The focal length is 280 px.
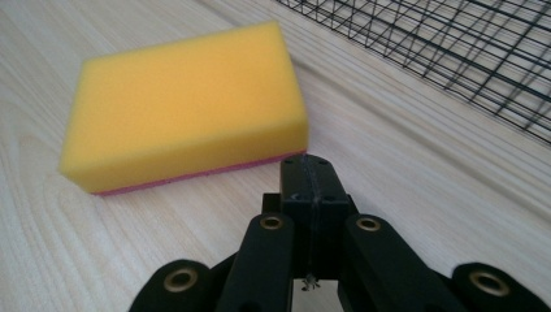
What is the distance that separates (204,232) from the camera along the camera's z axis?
12.9 cm

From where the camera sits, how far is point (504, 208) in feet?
0.398

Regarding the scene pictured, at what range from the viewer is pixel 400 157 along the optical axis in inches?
5.41

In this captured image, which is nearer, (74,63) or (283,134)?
(283,134)

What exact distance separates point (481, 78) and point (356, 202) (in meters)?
0.103

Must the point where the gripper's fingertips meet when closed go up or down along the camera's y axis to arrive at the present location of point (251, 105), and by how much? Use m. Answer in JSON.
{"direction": "up", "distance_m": 0.028}

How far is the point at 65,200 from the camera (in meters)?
0.144

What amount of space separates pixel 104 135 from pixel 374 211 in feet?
0.408

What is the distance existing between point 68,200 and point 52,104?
0.075 m

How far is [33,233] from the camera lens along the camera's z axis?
137 mm

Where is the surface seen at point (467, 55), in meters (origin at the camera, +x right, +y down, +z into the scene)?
(0.111, -0.058, 0.161)

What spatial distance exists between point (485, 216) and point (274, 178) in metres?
0.094

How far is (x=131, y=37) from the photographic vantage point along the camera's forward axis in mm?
203

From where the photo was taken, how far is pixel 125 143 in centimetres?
12.1

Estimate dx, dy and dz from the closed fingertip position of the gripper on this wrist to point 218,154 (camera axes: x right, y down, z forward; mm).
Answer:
(-34, -7, 15)

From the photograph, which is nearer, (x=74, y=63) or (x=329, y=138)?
(x=329, y=138)

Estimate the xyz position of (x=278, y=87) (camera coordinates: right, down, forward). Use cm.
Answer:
(0.2, -3.0, 12.6)

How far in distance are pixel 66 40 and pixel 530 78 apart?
30.2 centimetres

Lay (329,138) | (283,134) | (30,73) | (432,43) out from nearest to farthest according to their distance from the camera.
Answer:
(283,134) < (329,138) < (432,43) < (30,73)

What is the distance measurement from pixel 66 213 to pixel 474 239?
189 mm

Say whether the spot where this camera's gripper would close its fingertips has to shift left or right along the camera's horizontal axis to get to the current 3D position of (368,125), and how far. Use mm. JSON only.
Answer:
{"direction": "right", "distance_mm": 40}

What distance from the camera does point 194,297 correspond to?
51 mm

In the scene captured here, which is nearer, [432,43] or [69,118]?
[69,118]

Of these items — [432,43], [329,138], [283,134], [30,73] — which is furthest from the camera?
[30,73]

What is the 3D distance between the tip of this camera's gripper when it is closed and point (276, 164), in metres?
0.032

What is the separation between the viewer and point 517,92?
0.485 feet

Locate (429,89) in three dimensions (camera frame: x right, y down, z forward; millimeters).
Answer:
(85, -37, 155)
